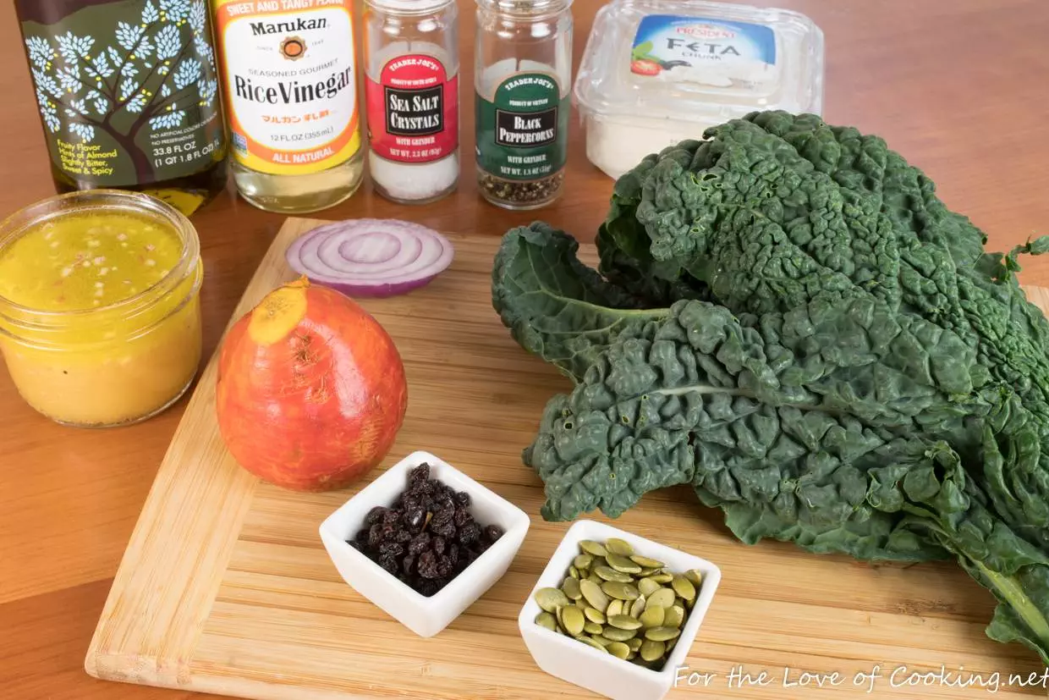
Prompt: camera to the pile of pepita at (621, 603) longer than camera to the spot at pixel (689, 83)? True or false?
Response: False.

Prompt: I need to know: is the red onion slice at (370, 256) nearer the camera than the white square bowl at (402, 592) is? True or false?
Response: False.

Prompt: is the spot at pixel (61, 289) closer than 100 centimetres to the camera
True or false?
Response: True.

